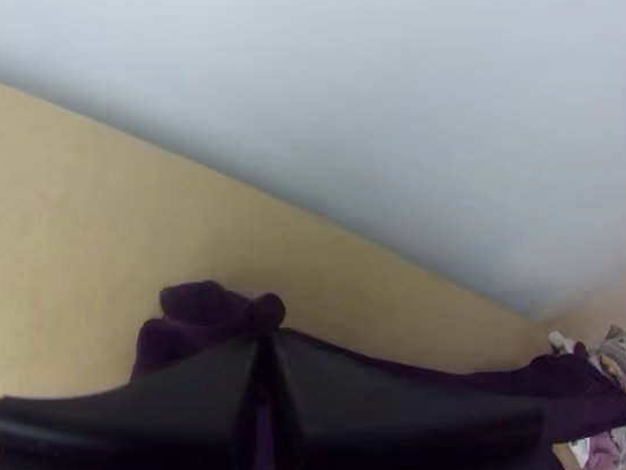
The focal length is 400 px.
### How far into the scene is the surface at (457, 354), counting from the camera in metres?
0.405m

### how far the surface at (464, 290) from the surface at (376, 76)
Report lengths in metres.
0.307m

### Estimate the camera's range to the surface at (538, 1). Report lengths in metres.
0.331m

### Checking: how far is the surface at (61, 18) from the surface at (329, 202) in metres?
0.382m

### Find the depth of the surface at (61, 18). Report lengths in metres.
0.277m

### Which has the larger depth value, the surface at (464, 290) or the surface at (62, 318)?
the surface at (464, 290)

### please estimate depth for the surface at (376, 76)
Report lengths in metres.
0.389m

